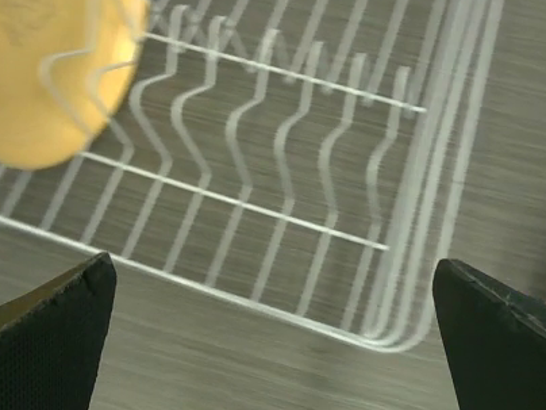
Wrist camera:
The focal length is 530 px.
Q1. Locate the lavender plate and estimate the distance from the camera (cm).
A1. lavender plate not visible

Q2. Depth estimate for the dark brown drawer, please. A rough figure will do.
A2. not visible

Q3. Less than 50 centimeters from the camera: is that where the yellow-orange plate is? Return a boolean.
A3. true

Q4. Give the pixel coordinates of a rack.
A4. (304, 125)

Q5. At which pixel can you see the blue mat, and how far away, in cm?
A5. blue mat not found

